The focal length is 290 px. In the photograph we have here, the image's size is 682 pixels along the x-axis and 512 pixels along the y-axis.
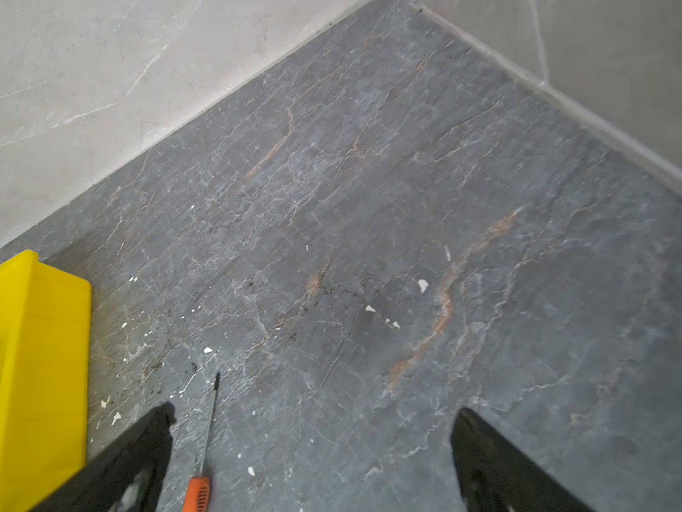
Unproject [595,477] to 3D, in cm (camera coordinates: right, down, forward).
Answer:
(14.5, 11.9, 18.1)

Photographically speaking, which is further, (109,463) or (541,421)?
(541,421)

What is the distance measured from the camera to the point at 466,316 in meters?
0.229

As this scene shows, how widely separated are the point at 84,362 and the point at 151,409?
0.108 m

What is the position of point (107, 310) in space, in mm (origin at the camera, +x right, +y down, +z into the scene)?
(-280, 61, 317)

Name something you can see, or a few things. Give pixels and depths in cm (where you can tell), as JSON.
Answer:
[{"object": "bin", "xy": [8, 354]}, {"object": "screwdriver", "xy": [205, 443], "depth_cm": 23.3}]

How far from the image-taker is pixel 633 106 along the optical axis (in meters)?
0.290

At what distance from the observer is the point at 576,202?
24.4cm

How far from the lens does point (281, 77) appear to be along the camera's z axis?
0.412m

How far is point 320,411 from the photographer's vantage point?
0.225m

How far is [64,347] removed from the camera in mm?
272

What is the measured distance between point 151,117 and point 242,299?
34.4cm

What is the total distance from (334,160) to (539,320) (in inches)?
9.11

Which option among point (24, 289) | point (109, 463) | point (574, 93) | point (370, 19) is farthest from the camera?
point (370, 19)

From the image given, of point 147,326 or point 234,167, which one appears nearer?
point 147,326

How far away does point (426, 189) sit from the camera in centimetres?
28.0

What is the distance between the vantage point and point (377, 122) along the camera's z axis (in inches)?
12.93

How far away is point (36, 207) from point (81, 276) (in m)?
0.207
